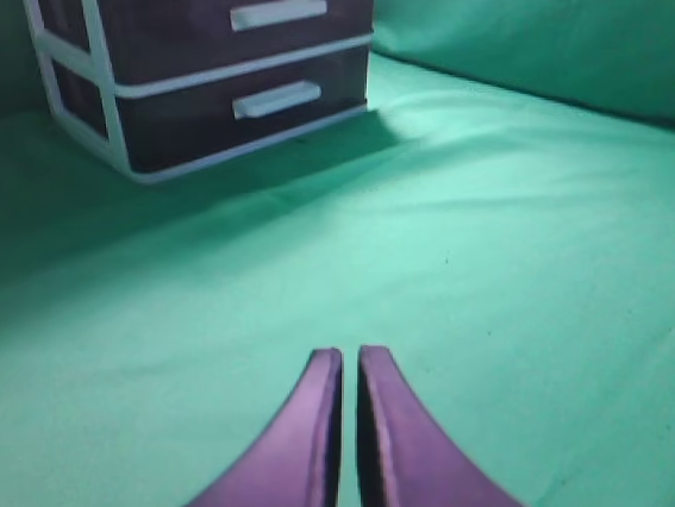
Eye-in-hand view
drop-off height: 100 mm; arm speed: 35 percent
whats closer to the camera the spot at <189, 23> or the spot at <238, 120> the spot at <189, 23>
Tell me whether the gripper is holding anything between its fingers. No, there is nothing between the gripper's fingers.
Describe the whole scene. A green, cloth-like covering fills most of the view. A drawer unit with dark fronts and a pale frame stands at the upper left, and two dark, purplish gripper fingers reach in from the bottom edge.
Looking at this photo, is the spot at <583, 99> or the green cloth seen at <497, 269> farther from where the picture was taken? the spot at <583, 99>
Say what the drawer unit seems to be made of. Plastic, by the look of it.
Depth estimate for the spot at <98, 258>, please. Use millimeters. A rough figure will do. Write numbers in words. four hundred ninety-two millimetres
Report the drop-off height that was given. The drop-off height given is 100 mm.
